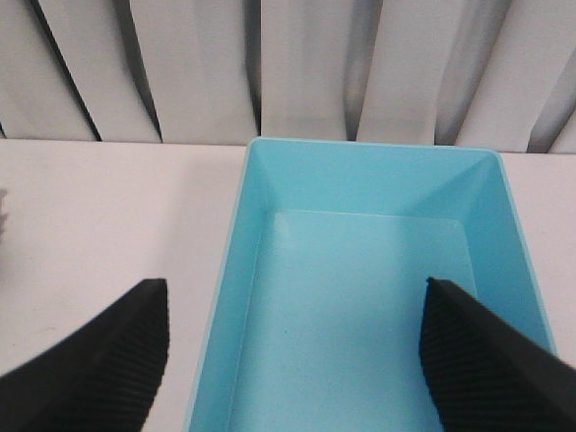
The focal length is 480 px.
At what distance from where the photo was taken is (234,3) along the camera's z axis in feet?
1.503

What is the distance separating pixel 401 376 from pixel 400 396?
1.7 centimetres

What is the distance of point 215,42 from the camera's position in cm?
48.3

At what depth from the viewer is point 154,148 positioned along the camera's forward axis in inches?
24.09

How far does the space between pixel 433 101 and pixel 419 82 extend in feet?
0.121

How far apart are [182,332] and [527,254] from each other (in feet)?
1.000

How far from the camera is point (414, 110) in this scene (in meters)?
0.552

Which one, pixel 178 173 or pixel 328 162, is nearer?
pixel 328 162

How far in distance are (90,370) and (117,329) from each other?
13 millimetres

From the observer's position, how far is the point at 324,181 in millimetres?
499

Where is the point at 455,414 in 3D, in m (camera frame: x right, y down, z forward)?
(0.033, 0.039, 0.098)

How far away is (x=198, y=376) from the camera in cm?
32.1

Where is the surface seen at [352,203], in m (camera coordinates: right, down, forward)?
(0.070, -0.014, 0.524)

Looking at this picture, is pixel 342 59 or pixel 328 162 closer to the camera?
pixel 328 162

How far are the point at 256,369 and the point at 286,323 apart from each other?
5.0cm

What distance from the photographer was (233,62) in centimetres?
50.7

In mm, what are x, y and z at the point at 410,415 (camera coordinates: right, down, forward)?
(101, 165, 408)

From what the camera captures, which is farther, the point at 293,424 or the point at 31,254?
the point at 31,254

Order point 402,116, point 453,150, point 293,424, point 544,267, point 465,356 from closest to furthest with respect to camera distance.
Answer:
1. point 465,356
2. point 293,424
3. point 453,150
4. point 544,267
5. point 402,116

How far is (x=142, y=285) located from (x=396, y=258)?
16.52 inches

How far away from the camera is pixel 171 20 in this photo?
1.508ft

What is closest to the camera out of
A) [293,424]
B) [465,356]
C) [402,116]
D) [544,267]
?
[465,356]

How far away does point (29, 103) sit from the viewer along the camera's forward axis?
1.871 ft
